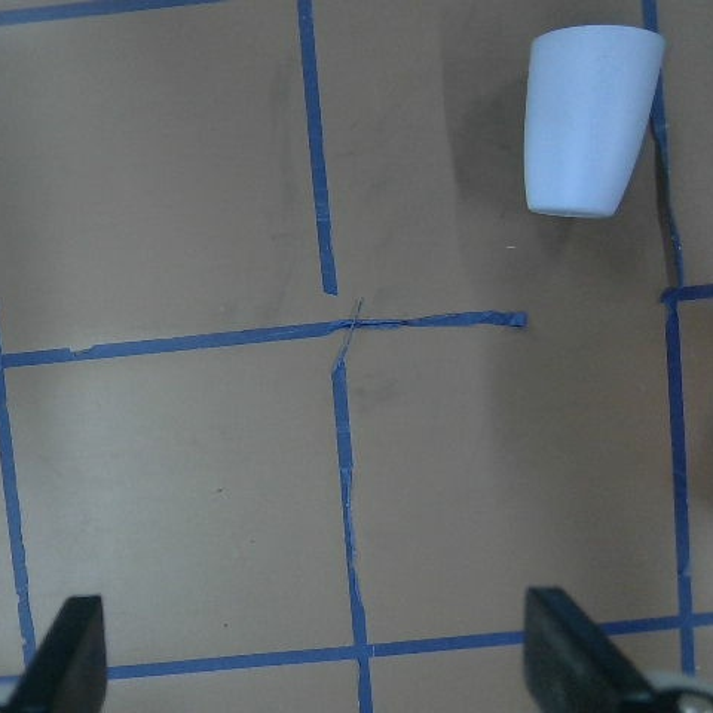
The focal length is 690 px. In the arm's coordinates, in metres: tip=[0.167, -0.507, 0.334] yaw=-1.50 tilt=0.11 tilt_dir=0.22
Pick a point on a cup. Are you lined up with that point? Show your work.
Cup: pixel (593, 73)
Spot straight below the gripper: (285, 434)
Gap right in the image ≈ 0.190 m
Gap up in the image ≈ 0.224 m
Image right, in the arm's axes = (cos(yaw), sin(yaw)) = (cos(-1.50), sin(-1.50)) = (0.071, -0.997)
Image up, in the arm's axes = (-sin(yaw), cos(yaw)) = (0.997, 0.071)
Move = gap right × image right + gap up × image up = 0.190 × (0.071, -0.997) + 0.224 × (0.997, 0.071) = (0.237, -0.174) m
New position = tip + move = (0.167, -0.507) + (0.237, -0.174) = (0.404, -0.681) m
Distance to move = √(0.237² + (-0.174)²) = 0.294 m
Lined up (within 0.02 m)? 0.294 ≥ 0.02, so no
